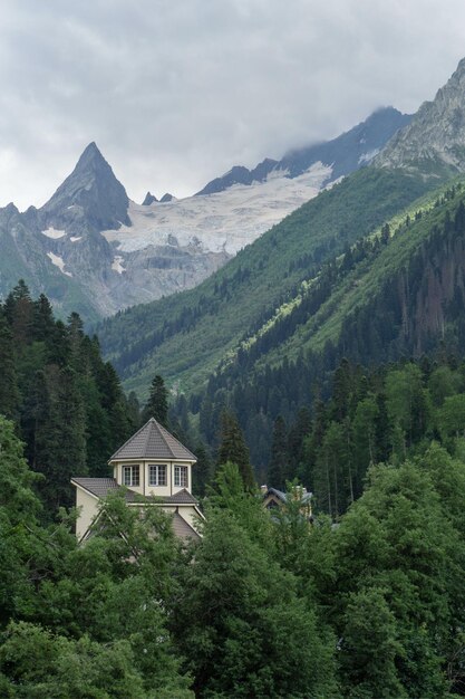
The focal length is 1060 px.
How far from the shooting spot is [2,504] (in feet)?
159

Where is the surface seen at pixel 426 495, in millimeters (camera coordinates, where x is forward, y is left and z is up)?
(75625, -13881, -10411)

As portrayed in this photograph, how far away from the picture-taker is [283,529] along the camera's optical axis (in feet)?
212

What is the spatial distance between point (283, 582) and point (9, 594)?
16.2m

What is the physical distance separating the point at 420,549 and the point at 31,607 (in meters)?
31.7

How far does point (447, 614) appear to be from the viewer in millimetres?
70688

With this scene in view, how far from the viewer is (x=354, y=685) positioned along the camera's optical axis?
6041 centimetres

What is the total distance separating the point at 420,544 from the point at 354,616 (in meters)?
10.1

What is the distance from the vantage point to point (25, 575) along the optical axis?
45.9m

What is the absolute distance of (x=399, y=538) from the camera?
6844 cm

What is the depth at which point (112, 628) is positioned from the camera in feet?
147

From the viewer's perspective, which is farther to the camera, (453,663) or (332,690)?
(453,663)

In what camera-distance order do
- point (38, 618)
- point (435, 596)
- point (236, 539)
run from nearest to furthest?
1. point (38, 618)
2. point (236, 539)
3. point (435, 596)

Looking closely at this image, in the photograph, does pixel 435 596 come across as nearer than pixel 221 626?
No

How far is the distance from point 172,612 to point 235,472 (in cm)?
1631

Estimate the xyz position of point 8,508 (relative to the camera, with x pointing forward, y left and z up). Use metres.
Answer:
(48.09, 10.20, -7.23)

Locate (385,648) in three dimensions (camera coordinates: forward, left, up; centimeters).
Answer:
(5962, -862, -1683)

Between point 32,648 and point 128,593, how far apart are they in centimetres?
600

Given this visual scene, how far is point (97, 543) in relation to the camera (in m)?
47.8

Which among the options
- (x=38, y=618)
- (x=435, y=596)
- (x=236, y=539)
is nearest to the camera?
(x=38, y=618)

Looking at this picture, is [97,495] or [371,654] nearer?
[371,654]

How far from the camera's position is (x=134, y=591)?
45.4 meters

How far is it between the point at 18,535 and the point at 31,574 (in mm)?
1953
